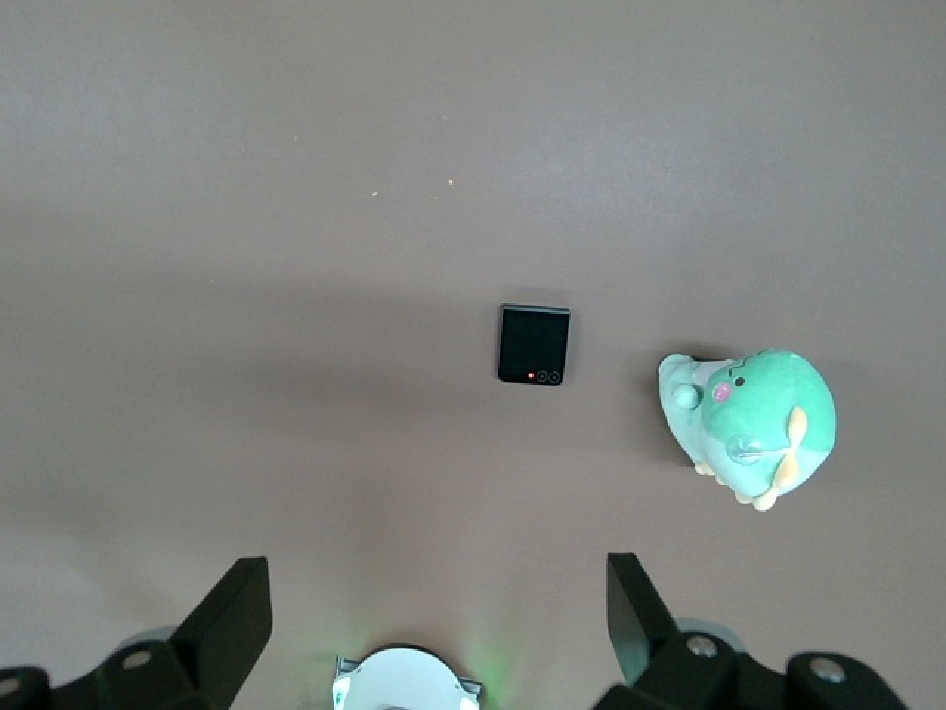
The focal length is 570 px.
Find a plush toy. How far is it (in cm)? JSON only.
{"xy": [750, 417], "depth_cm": 45.2}
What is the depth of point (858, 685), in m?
0.091
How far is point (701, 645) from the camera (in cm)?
10.3
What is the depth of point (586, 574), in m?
0.678
